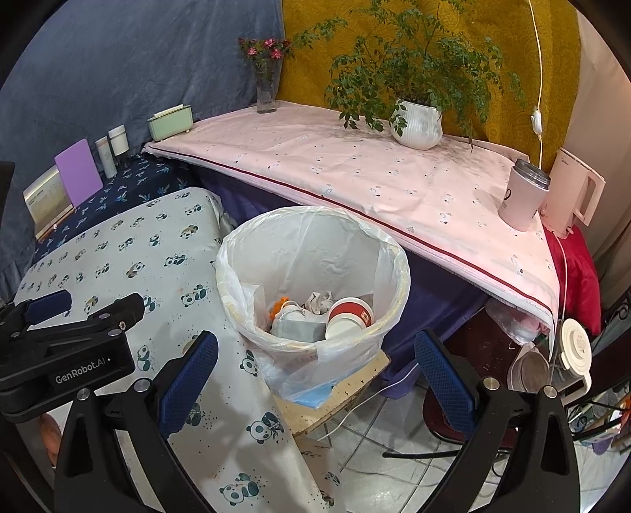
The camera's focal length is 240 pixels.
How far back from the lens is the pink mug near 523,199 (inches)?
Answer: ~12.5 inches
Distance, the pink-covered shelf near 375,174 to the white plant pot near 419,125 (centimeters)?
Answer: ~26.1 centimeters
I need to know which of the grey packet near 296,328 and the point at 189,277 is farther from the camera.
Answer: the grey packet near 296,328
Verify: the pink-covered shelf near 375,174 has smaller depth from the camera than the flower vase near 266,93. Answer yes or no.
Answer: yes
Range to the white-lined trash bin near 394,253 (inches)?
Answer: ~12.6 inches
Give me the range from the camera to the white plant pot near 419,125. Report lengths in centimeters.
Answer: ~53.9 centimeters
